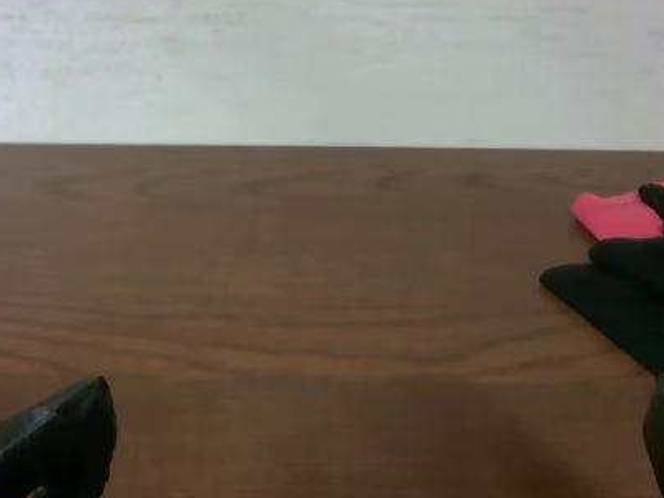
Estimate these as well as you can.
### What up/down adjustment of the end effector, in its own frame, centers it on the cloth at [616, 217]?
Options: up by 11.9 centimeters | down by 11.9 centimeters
down by 11.9 centimeters

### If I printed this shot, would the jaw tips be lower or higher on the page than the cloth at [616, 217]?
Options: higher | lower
lower

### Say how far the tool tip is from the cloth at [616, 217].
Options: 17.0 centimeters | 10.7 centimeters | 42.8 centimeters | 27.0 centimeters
42.8 centimeters

